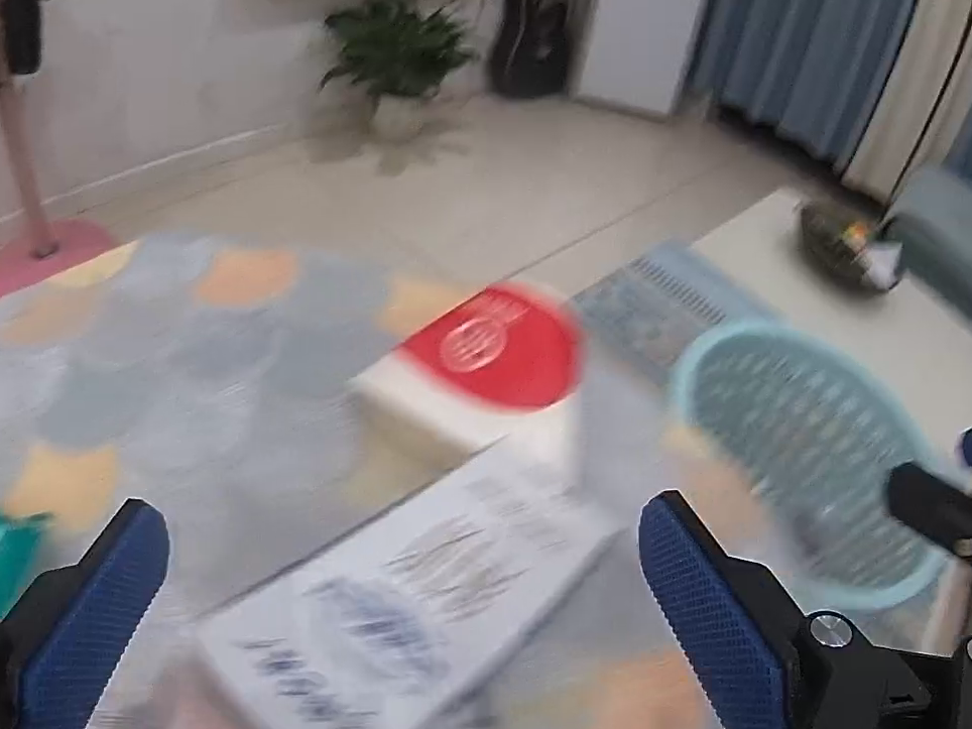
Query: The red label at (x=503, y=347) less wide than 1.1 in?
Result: No.
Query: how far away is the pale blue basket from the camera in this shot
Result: 19.0 in.
